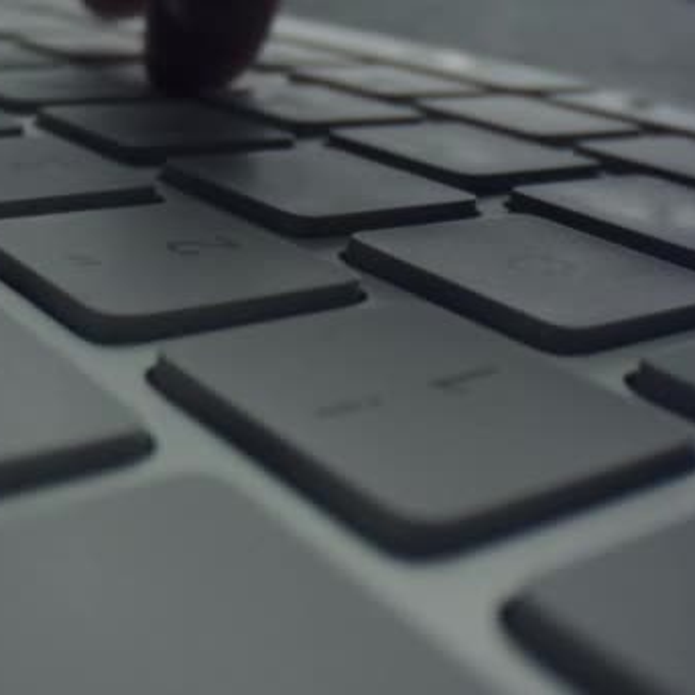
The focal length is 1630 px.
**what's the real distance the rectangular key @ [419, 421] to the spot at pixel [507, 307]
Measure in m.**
0.012 m

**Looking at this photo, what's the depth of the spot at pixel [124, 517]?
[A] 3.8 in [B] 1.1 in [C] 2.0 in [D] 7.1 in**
[C]

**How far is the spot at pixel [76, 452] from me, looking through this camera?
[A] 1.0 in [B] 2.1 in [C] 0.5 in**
[B]

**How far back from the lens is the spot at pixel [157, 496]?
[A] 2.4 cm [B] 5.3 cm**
[B]

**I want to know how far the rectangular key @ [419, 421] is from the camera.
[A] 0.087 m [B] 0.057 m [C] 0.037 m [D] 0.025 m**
[B]

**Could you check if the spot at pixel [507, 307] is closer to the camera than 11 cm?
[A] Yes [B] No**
[A]

